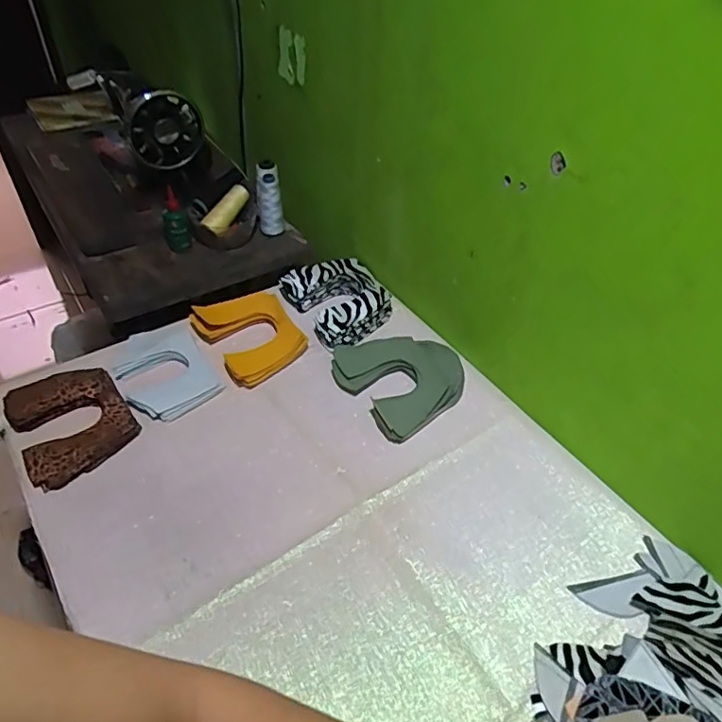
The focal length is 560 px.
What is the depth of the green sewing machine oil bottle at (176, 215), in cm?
99.7
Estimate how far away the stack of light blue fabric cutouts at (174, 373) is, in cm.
79.9
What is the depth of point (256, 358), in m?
0.823
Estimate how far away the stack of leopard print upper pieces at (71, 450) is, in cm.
73.1
